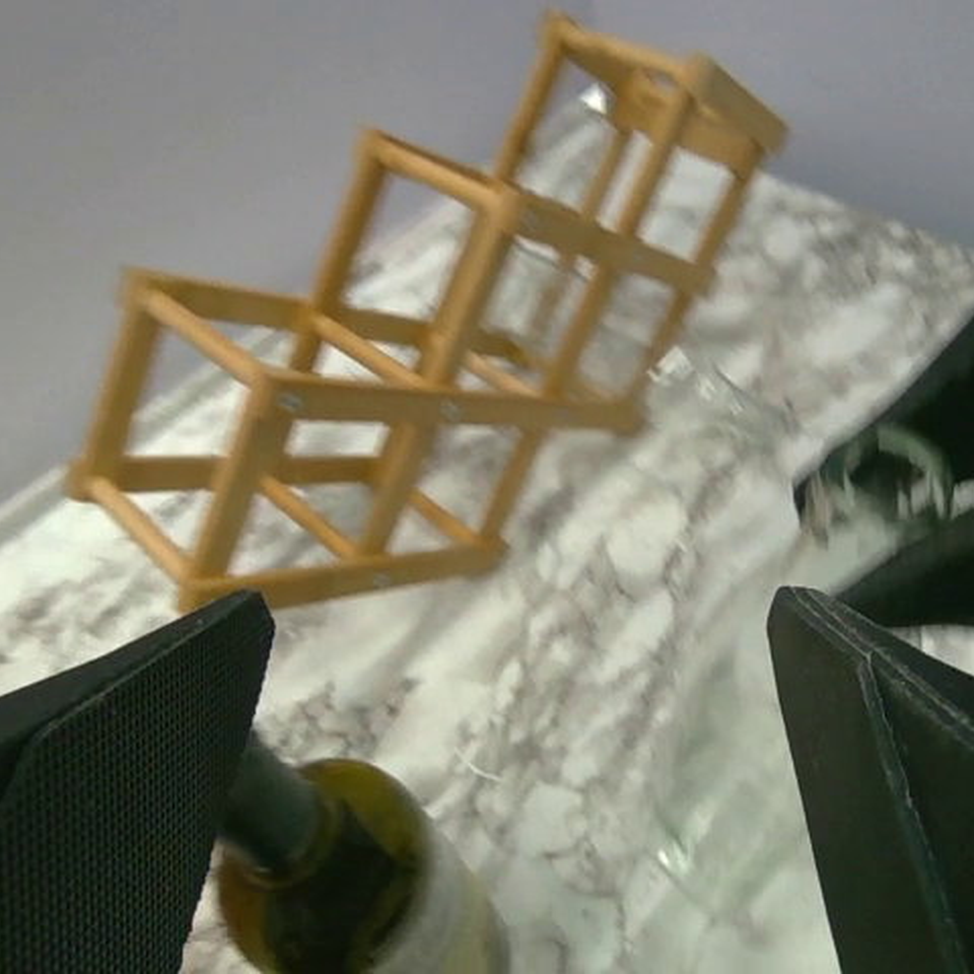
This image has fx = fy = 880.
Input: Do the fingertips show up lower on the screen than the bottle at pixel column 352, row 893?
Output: No.
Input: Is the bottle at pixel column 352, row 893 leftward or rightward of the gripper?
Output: From what I can see, left.
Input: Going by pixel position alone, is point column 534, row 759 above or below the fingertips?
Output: In the image, point column 534, row 759 is below the fingertips.
